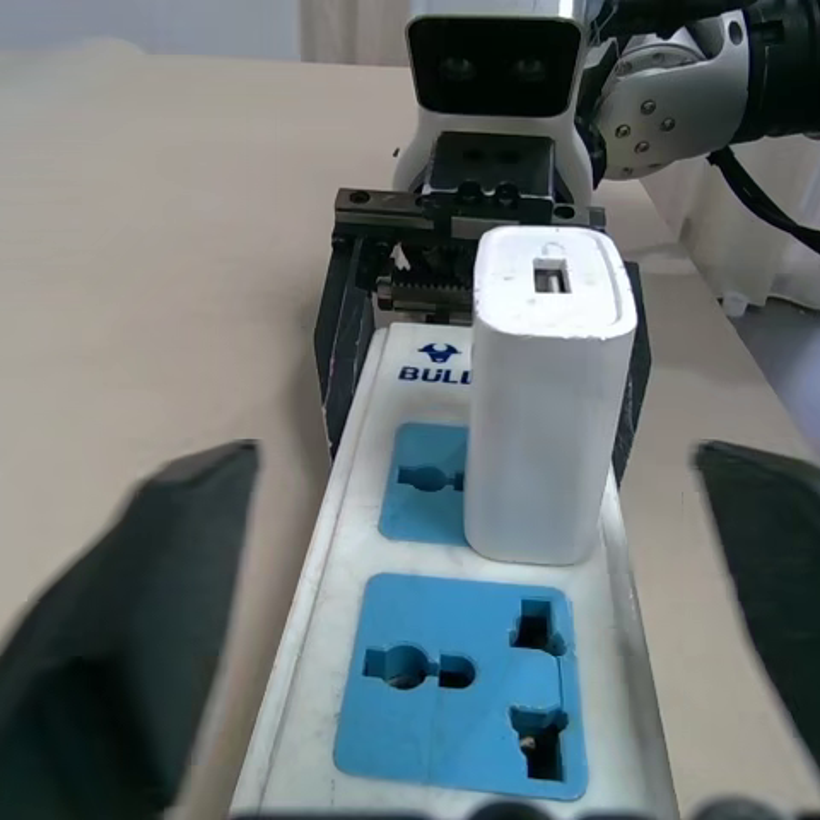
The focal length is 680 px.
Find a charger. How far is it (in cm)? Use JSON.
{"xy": [545, 392], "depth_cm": 10.1}
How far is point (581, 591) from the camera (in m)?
0.115
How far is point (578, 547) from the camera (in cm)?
11.7
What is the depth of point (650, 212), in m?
0.365
